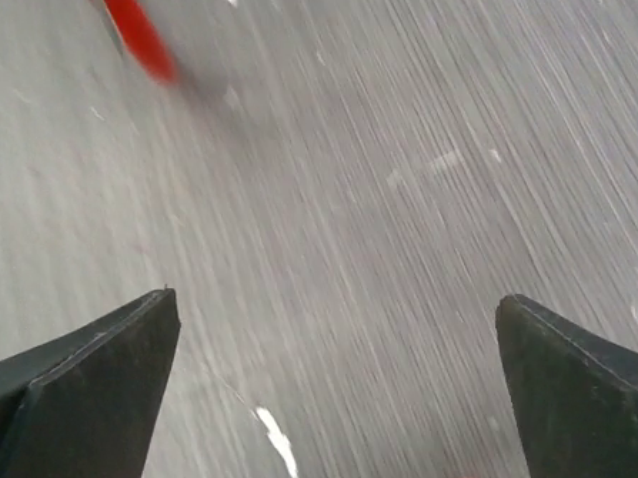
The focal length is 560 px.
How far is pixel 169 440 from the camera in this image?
0.24m

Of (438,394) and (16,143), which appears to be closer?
(438,394)

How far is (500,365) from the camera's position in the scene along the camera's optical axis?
241 millimetres

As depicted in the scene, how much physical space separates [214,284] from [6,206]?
0.12m

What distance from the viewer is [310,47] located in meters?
0.29

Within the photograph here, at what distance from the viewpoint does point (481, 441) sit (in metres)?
0.23

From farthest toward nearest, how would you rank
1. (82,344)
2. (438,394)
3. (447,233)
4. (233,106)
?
(233,106)
(447,233)
(438,394)
(82,344)

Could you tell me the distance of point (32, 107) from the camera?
299 millimetres

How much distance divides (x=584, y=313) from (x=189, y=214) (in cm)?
18.9

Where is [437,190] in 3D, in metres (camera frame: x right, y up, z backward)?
(0.057, 0.023, -0.267)

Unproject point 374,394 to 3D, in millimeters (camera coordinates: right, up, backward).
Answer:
(24, -68, -243)

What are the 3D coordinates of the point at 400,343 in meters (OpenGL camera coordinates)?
(0.036, -0.046, -0.248)

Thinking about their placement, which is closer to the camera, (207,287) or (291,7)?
(207,287)

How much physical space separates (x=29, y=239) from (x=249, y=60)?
0.464ft

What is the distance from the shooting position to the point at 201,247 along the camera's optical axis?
269 mm

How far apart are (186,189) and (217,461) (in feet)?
0.42

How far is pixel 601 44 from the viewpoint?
0.28 meters

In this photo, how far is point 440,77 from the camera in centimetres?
28.4

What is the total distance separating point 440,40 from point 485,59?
2.6 cm

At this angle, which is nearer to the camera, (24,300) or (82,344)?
(82,344)

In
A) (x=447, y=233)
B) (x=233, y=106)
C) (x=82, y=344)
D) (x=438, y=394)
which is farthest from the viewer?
(x=233, y=106)

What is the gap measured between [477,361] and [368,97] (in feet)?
0.46

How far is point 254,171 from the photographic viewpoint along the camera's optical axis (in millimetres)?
278
